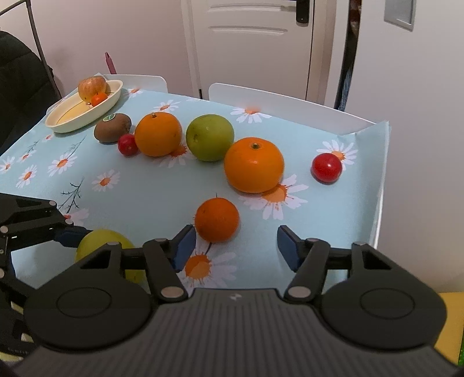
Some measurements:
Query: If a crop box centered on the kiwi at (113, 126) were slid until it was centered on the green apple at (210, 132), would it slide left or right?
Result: Right.
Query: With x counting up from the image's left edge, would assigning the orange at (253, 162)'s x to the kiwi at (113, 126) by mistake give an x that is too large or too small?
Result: Too large.
